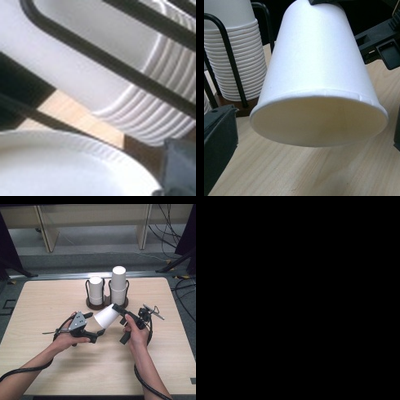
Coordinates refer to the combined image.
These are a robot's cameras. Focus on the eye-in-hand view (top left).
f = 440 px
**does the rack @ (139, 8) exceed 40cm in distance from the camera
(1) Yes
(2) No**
2

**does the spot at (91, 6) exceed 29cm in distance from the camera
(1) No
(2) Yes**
1

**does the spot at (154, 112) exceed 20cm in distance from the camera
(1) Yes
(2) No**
1

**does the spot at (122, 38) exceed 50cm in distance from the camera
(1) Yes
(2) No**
2

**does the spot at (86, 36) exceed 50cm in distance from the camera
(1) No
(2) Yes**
1

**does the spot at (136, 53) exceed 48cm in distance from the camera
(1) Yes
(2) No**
2

